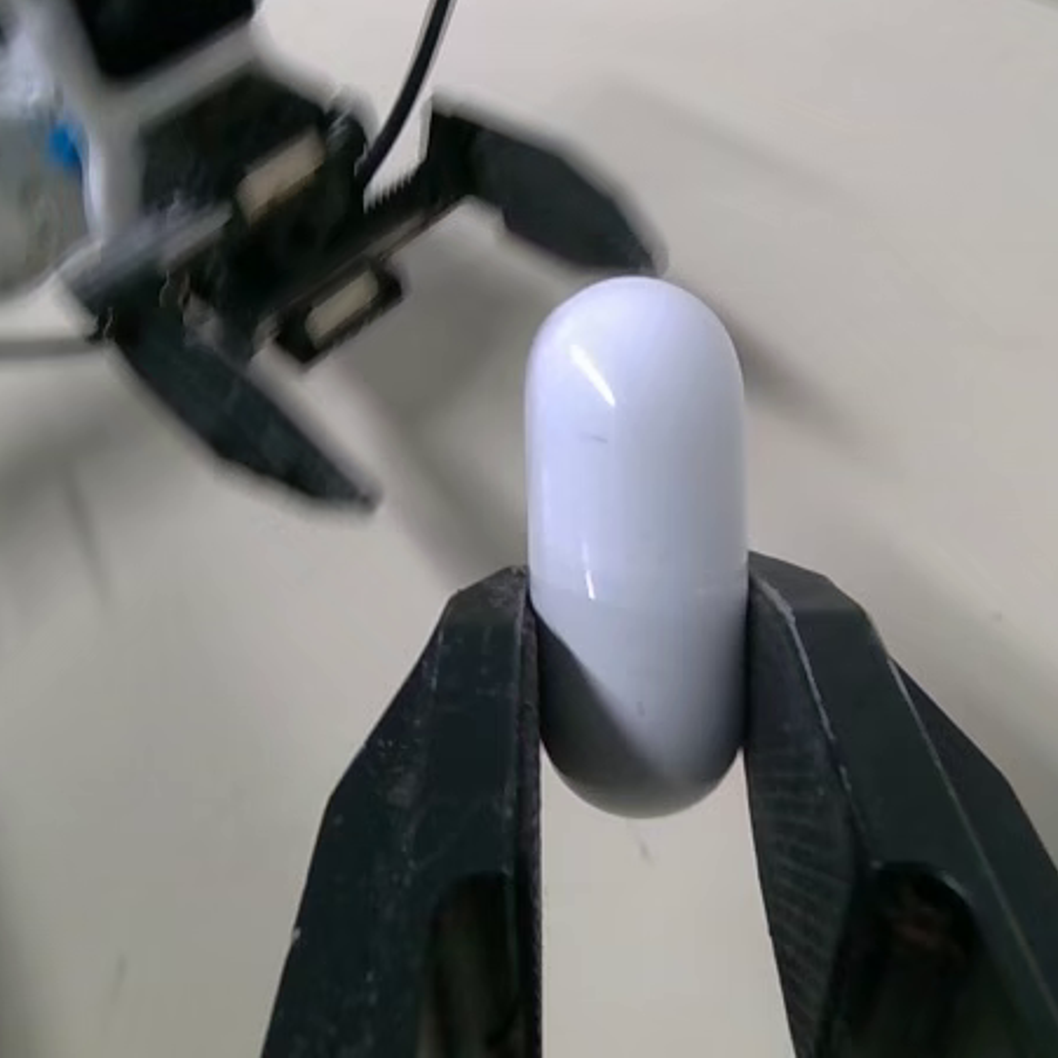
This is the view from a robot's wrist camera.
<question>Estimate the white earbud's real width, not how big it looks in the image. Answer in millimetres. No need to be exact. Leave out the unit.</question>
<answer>20</answer>
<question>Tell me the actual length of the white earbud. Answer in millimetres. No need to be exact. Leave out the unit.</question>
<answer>50</answer>
